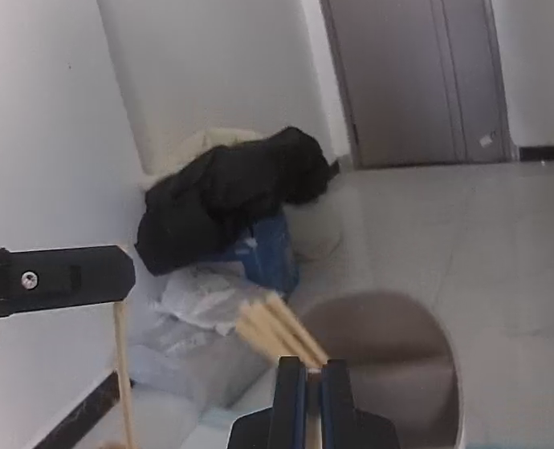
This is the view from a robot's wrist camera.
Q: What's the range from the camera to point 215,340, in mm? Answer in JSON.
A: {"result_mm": 1193}
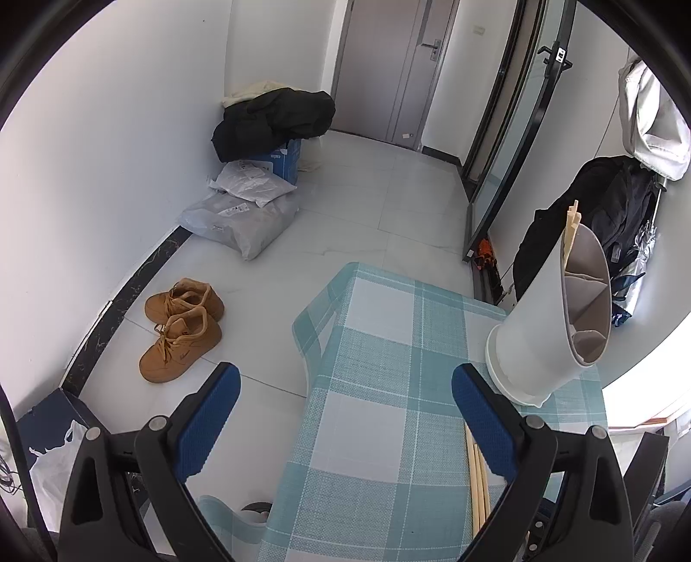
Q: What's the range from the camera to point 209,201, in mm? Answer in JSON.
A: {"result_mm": 905}
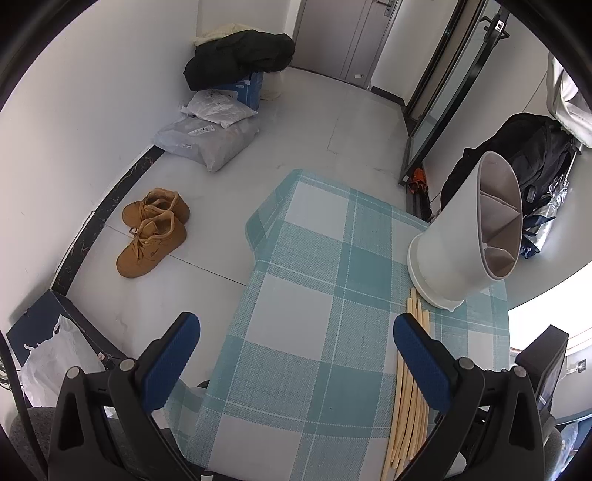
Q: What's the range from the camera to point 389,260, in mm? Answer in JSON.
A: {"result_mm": 277}
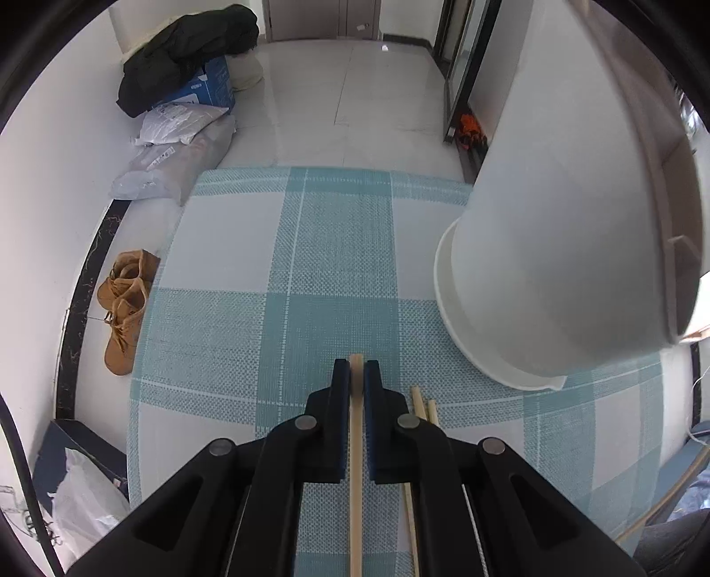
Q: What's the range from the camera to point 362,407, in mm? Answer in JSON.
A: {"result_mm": 123}
